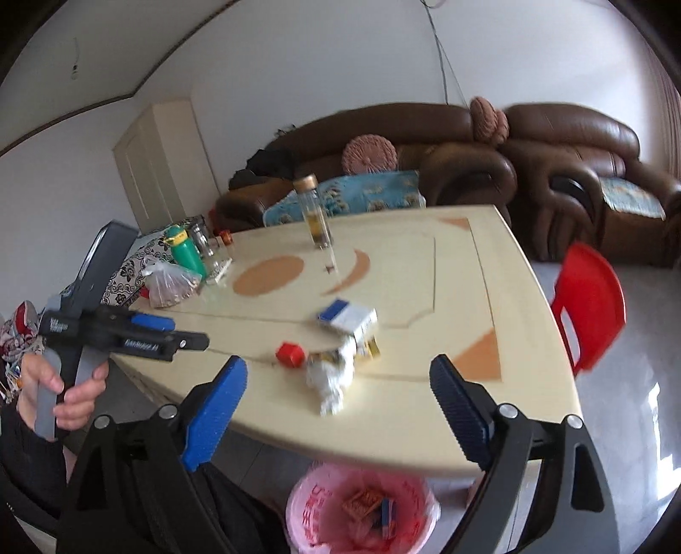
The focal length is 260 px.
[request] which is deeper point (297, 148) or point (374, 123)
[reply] It's point (297, 148).
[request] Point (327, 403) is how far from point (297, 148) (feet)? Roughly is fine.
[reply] Close to 6 ft.
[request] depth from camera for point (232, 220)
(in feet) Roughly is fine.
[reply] Somewhere near 5 ft.
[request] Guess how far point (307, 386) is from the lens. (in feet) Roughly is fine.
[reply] That's 1 ft.
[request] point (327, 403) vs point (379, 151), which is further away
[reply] Point (379, 151) is further away.
